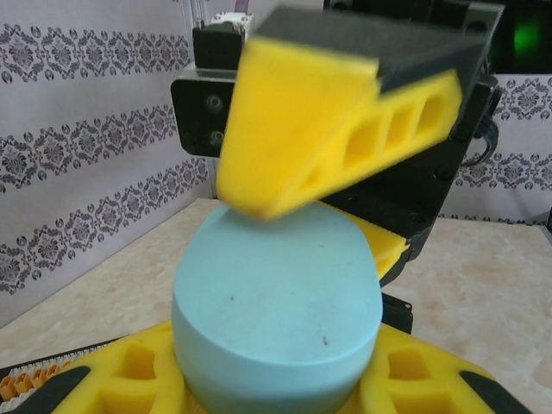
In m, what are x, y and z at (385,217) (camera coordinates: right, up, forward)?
(0.044, -0.003, 0.129)

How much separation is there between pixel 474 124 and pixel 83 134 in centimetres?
58.4

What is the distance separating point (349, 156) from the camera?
0.244ft

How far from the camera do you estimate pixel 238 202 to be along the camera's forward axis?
0.236 feet

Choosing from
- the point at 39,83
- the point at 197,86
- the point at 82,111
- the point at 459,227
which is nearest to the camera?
the point at 197,86

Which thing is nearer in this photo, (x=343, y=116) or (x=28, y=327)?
(x=343, y=116)

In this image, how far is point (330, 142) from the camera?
6.5 cm

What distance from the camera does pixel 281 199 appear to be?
0.07 meters

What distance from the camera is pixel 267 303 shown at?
0.190 feet

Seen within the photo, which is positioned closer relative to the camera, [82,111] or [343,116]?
[343,116]

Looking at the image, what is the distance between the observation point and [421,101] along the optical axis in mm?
74

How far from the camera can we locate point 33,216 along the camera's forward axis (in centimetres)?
48.4

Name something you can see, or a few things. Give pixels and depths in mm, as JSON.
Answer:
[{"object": "light-blue case", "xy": [276, 319], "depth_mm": 56}]

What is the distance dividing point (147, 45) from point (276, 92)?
703 millimetres

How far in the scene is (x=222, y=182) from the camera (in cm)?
7.4

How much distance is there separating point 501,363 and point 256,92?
39.8cm

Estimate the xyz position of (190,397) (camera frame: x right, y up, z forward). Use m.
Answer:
(-0.015, -0.034, 0.061)

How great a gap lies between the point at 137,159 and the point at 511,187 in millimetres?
733
